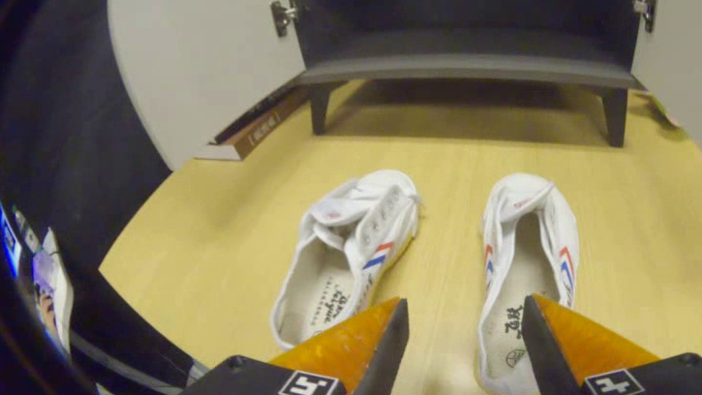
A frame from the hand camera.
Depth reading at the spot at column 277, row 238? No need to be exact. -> 36 cm.
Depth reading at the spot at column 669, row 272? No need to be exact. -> 17 cm.
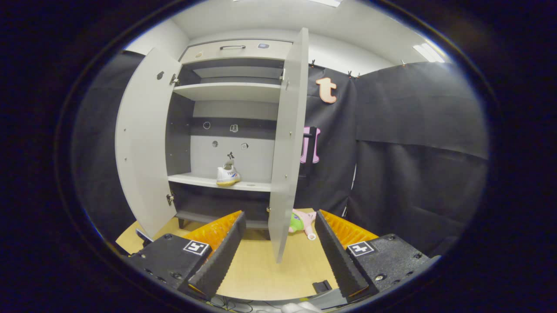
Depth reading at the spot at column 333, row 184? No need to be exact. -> 114 cm.
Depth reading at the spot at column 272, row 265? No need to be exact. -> 40 cm.
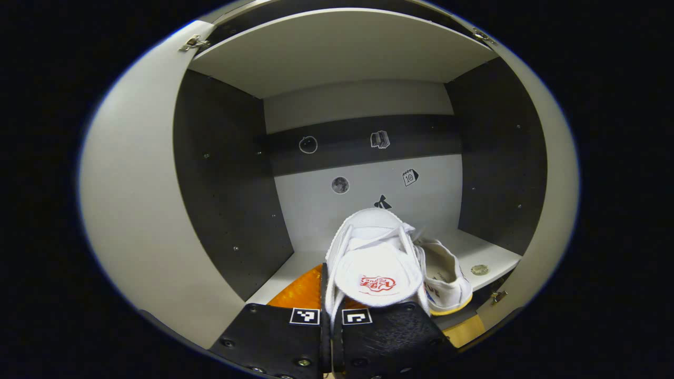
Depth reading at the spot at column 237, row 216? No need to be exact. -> 23 cm.
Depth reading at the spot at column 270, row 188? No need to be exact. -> 37 cm.
